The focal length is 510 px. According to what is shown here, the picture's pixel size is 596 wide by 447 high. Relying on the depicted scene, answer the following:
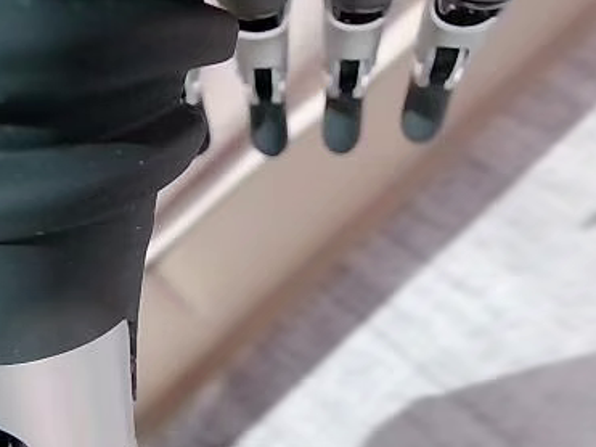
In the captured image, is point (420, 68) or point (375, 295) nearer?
point (420, 68)

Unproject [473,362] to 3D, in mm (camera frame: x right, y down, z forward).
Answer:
(198, 158, 575)

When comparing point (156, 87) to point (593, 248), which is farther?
point (593, 248)

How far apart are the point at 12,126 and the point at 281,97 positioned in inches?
5.49

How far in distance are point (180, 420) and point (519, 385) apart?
15.46 inches

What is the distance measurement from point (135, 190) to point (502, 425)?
57.7 cm

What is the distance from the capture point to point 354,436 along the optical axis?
558mm

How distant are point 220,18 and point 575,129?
704 millimetres

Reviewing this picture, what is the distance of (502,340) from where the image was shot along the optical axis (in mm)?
580

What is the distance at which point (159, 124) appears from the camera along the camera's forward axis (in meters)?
0.068

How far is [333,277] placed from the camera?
631mm

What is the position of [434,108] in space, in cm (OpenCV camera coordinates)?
(4.8, -4.0, 18.9)

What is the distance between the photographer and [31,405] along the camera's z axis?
7.3cm

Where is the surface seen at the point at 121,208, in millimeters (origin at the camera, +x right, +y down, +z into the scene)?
(-23, -2, 66)

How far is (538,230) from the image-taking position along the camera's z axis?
0.626 meters

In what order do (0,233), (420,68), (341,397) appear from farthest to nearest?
1. (341,397)
2. (420,68)
3. (0,233)

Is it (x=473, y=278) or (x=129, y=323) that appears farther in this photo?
(x=473, y=278)

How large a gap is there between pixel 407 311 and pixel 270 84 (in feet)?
1.544

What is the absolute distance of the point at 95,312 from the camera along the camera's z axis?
72 mm

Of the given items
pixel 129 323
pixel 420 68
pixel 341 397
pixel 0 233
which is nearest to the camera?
pixel 0 233

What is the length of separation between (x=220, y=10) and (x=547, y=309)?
1.975 feet

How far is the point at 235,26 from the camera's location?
0.249ft

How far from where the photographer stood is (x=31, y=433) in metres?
0.075
